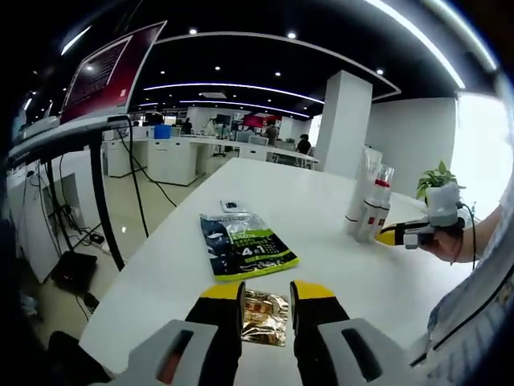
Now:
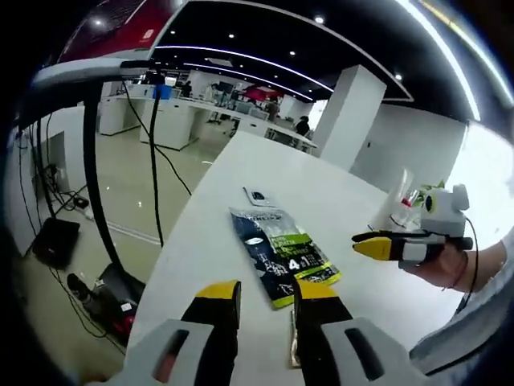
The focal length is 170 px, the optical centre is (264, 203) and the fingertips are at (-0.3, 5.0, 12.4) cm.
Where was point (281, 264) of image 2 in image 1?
[236, 252]
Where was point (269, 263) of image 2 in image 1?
[225, 251]
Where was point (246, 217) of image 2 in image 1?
[213, 220]
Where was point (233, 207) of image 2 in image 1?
[204, 213]
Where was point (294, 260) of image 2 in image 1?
[248, 248]
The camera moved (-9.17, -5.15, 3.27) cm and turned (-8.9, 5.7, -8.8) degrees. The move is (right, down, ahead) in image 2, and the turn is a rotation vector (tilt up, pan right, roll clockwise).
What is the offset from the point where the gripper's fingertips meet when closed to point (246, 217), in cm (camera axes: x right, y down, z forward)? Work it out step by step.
Match in image 1: (213, 220)
Lens distortion: small
Corrected for the turn = (213, 220) rotated by (8.9, -5.7, 8.8) degrees = (194, 184)
Shift in x = 194 - 246 = -52 px
Pixels from centre = 194 - 264 = -70 px
Depth = (focal length · move right - pixels from centre · move ahead) / shift = (170 · (-9.17) - (-70) · 3.27) / (-52) = (-1558.9 - (-228.9)) / (-52) = -1330 / (-52) = 25.6 cm
Right of the camera = (x - centre x) · depth / focal length = (246 - 264) · 25.6 / 170 = -2.7 cm
Down from the camera = (y - centre y) · depth / focal length = (217 - 203) · 25.6 / 170 = 2.1 cm
Offset = (right, down, depth) - fingertips = (-2.7, 2.1, 25.6) - (-0.3, 5.0, 12.4) = (-2.4, -2.9, 13.2) cm
Between the fingers? no
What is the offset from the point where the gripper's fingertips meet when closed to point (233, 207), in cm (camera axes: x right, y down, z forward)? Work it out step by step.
Match in image 1: (204, 213)
Lens distortion: small
Corrected for the turn = (204, 213) rotated by (8.9, -5.7, 8.8) degrees = (185, 175)
Shift in x = 185 - 233 = -48 px
Pixels from centre = 185 - 264 = -79 px
Depth = (focal length · move right - pixels from centre · move ahead) / shift = (170 · (-9.17) - (-79) · 3.27) / (-48) = (-1558.9 - (-258.33)) / (-48) = -1300.57 / (-48) = 27.1 cm
Right of the camera = (x - centre x) · depth / focal length = (233 - 264) · 27.1 / 170 = -4.9 cm
Down from the camera = (y - centre y) · depth / focal length = (207 - 203) · 27.1 / 170 = 0.6 cm
Offset = (right, down, depth) - fingertips = (-4.9, 0.6, 27.1) - (-0.3, 5.0, 12.4) = (-4.6, -4.4, 14.7) cm
Between the fingers? no
